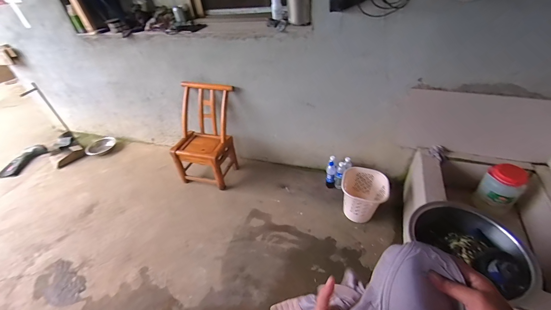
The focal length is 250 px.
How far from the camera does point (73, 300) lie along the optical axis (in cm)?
141.2

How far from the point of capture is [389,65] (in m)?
1.432

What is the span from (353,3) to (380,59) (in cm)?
33.8

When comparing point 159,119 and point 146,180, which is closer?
point 146,180

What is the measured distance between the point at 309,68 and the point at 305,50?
0.410 ft

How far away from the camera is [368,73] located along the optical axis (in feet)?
5.041

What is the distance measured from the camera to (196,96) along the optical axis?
6.378ft

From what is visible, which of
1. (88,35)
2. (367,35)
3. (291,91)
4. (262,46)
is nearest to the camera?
(367,35)

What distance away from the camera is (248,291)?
4.707 feet

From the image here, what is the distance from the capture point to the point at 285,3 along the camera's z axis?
1.492 metres

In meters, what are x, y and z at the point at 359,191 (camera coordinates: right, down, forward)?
(0.588, 0.256, 1.780)

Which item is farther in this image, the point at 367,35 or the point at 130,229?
the point at 130,229

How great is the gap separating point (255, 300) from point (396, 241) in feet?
3.233

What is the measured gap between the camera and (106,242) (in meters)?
1.673

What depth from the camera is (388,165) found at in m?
1.927

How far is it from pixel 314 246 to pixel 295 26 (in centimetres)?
132.8

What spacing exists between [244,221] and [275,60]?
1.078m

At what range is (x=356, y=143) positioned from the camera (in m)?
1.908

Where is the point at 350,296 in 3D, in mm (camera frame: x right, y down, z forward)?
(136, 258, 466)

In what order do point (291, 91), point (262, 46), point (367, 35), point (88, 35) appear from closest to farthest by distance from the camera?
1. point (367, 35)
2. point (262, 46)
3. point (291, 91)
4. point (88, 35)

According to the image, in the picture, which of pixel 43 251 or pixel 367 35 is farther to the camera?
pixel 43 251

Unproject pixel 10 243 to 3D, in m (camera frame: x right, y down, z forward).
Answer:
(-1.805, 0.599, 1.735)

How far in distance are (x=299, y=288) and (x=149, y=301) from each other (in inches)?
32.18
